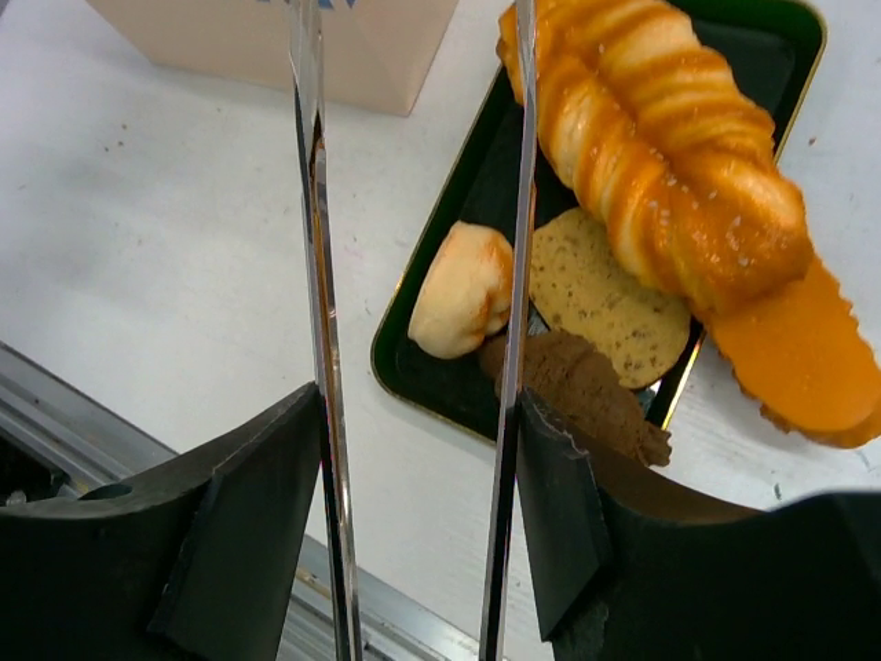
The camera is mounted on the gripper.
The approach depth from the fingertips to the long golden twist is about 16.2 cm.
The axial distance from the jaws to the pale round roll is 11.8 cm.
Right now, the orange slice @ x=799, y=358 is 19.9 cm from the gripper tips.
The camera's distance to the speckled slice @ x=607, y=295 comes out to 30.9 cm.
